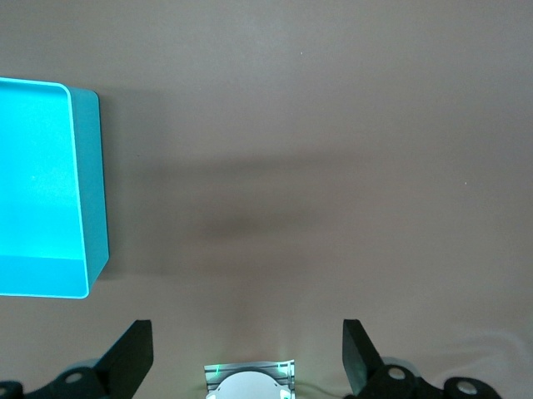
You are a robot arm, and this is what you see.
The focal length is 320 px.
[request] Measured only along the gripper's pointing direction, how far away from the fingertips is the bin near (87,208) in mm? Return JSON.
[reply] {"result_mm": 318}
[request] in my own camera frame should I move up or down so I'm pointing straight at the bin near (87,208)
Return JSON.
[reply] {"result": "up"}
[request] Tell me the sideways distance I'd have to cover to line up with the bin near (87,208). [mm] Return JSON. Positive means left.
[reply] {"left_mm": 261}
